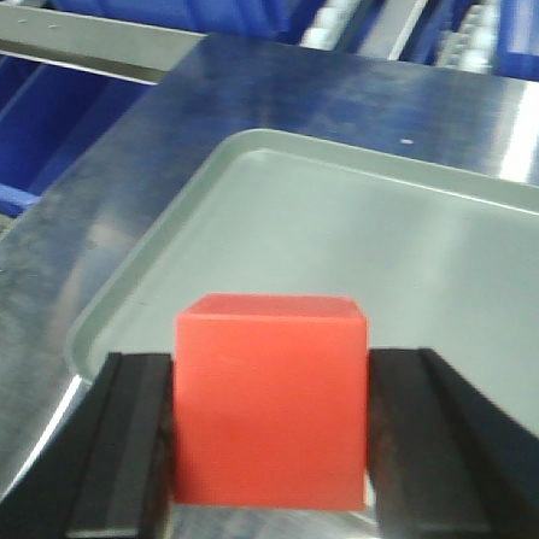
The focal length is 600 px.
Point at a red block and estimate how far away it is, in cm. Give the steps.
Position in the image: (270, 399)
Endpoints: (173, 400), (366, 403)
Span in the image = √((366 - 173)² + (403 - 400)²) = 193 px
Real span ≈ 3.3 cm
Depth = focal length × real span / span in the image = 600 × 3.3 / 193 = 10.3 cm
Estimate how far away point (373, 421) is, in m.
0.101
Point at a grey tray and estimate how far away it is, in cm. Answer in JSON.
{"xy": [463, 274], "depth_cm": 37.2}
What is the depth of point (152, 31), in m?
0.640
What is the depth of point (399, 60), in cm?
56.4
